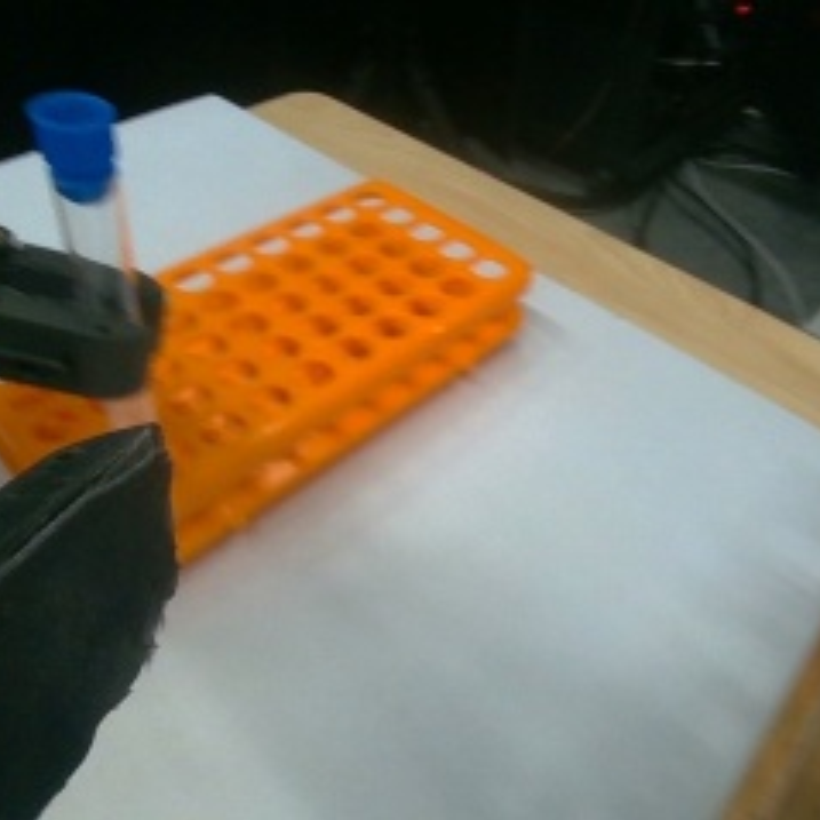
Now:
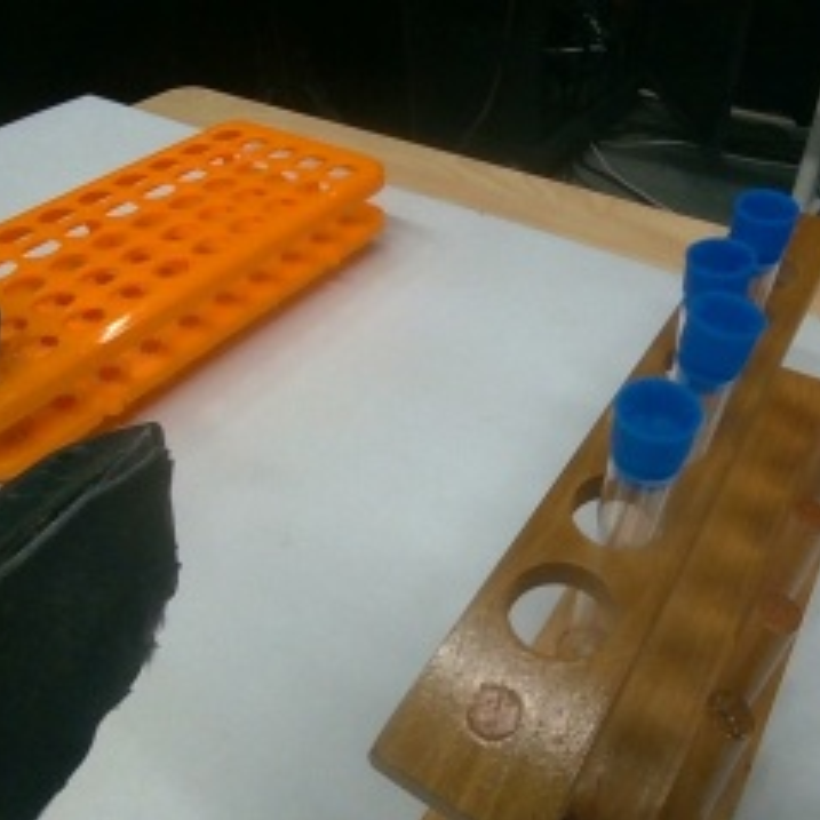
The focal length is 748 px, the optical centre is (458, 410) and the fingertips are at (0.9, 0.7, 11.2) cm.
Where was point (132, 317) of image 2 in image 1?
[280, 426]
